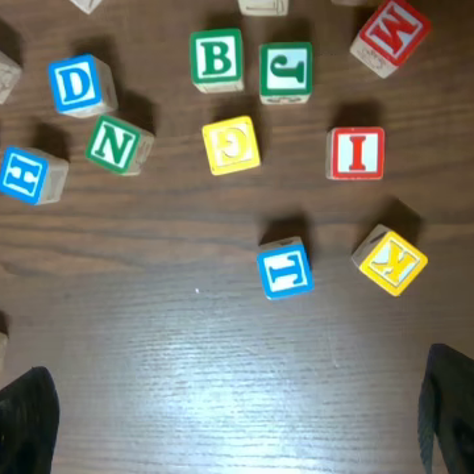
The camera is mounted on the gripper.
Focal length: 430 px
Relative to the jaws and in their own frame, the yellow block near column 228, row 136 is 0 cm right, 2 cm up and 19 cm forward.
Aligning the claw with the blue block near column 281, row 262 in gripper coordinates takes 3 cm right and 5 cm down.
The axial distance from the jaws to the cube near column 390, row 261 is 16 cm.
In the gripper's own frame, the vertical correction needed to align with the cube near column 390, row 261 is 5 cm down.
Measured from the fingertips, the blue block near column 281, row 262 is 17 cm away.
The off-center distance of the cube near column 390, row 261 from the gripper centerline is 10 cm right.
